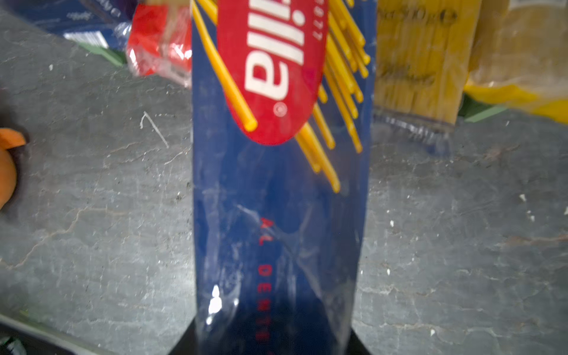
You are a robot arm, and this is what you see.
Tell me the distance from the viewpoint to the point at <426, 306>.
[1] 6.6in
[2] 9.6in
2
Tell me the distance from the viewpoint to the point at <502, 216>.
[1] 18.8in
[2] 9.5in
2
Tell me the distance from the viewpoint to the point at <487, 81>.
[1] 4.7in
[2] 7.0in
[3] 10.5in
1
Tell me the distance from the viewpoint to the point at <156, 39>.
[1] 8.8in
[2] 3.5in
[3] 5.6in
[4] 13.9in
3
